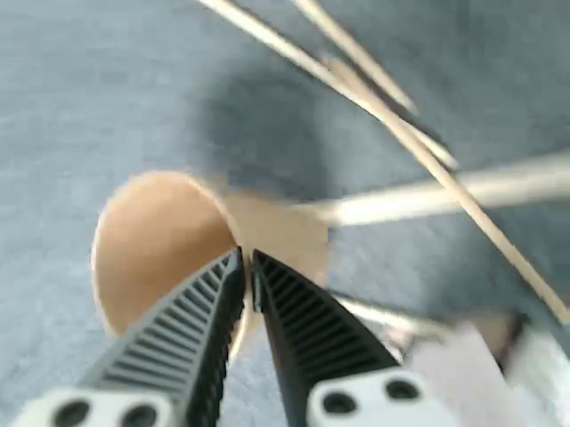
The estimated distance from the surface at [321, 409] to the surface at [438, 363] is 17 centimeters.
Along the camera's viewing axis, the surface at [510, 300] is 22 centimeters out.
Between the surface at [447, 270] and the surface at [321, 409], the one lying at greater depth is the surface at [447, 270].
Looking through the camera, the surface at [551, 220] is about 20 centimeters away.
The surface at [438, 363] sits 22 centimeters from the camera.
